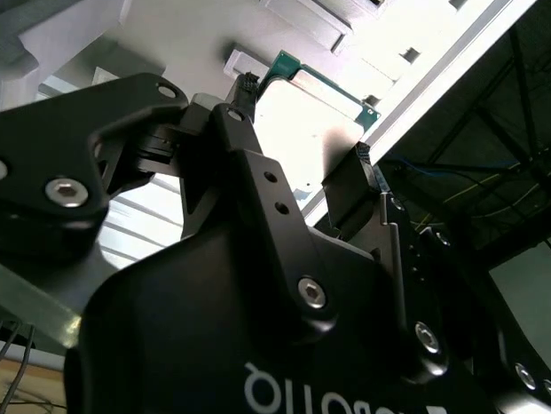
the depth at pixel (350, 190)? Say it as you would aloud.
fifteen centimetres
Which is the more faraway one, pixel (440, 168) or pixel (522, 210)?
pixel (522, 210)
For the log: distance between pixel (54, 106) and pixel (440, 168)? Say it as you would aloud.
one hundred twenty-four centimetres
Find the depth of pixel (110, 138). Say it as you would aloud.
eight centimetres
which one closer to camera, pixel (70, 97) or pixel (527, 282)?
pixel (70, 97)
